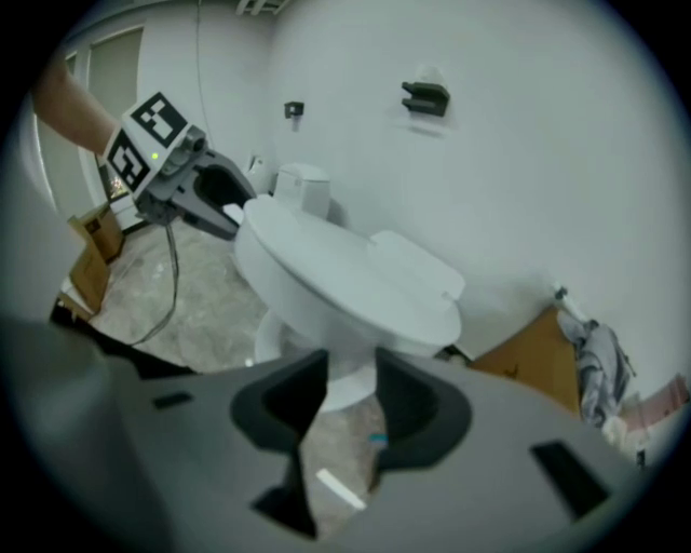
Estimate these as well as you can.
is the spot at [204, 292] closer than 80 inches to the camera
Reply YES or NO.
YES
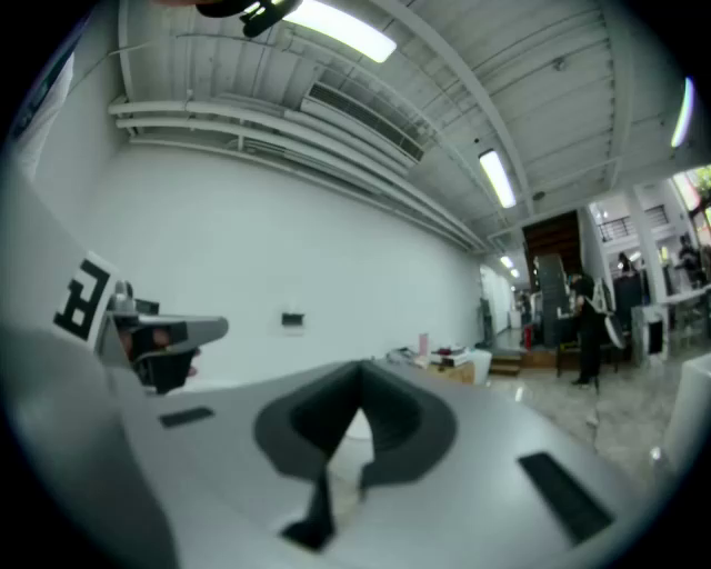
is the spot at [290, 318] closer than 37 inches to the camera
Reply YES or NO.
NO
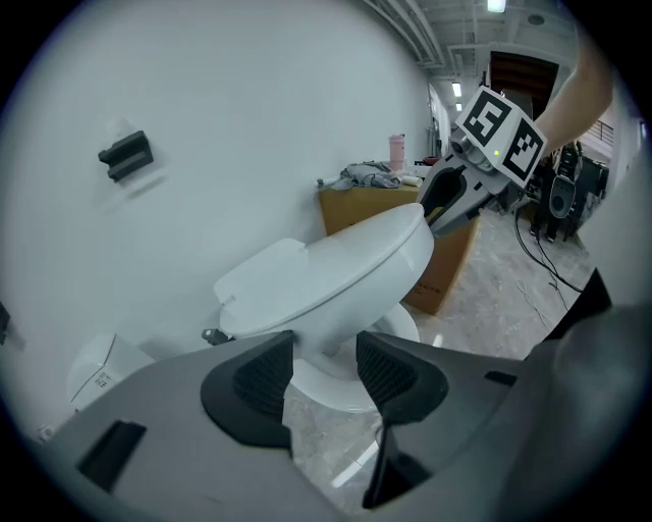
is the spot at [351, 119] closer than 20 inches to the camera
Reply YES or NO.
NO
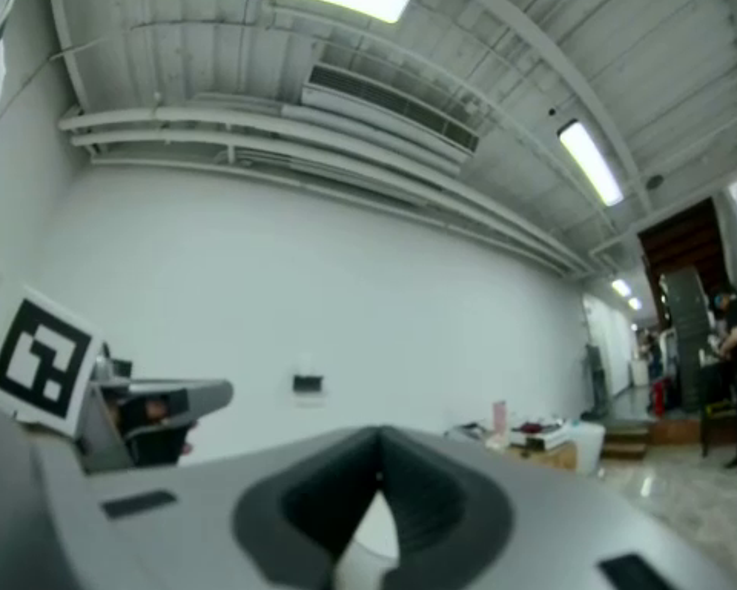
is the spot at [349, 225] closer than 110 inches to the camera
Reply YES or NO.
YES
